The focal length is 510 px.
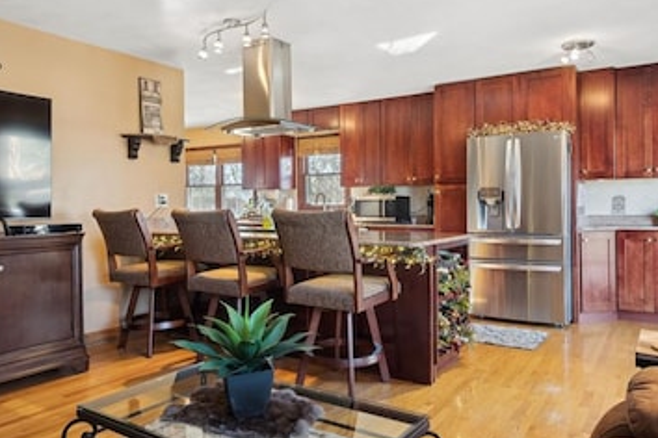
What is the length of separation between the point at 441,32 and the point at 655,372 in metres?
2.98

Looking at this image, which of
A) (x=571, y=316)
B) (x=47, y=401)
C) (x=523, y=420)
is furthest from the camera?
(x=571, y=316)

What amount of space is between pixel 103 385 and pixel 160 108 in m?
2.45

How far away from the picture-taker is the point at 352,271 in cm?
275

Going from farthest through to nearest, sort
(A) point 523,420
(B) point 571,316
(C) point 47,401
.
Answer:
(B) point 571,316, (C) point 47,401, (A) point 523,420

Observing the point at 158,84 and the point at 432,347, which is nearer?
the point at 432,347

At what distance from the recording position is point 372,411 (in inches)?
64.3

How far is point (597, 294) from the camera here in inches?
180

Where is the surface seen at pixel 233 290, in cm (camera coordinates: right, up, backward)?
(-59, -45, -331)

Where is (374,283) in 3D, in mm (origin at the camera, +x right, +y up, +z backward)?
(283, -375, -2989)

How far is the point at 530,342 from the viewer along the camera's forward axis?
391 centimetres

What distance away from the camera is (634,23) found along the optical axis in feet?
11.2

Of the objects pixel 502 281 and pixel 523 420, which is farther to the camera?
pixel 502 281

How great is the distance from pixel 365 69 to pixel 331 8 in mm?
1583

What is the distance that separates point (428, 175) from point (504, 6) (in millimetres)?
2887

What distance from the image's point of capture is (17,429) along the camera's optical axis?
8.72 feet

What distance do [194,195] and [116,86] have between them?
176 inches

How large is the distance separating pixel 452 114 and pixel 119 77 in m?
3.22

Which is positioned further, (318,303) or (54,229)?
(54,229)

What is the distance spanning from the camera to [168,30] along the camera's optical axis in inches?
146

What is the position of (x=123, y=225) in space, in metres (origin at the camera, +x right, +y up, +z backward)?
(-1.45, -0.04, -3.76)

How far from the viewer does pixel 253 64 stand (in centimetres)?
392

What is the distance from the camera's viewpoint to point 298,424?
4.94ft
